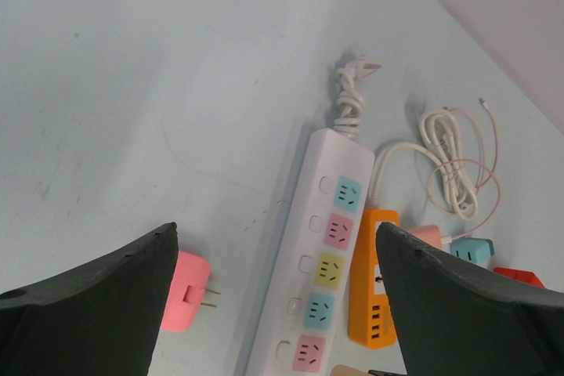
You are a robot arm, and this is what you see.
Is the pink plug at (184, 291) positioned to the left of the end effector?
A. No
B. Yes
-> B
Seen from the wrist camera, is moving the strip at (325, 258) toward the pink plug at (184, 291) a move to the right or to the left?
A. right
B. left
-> B
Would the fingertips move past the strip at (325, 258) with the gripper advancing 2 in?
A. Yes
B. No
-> B
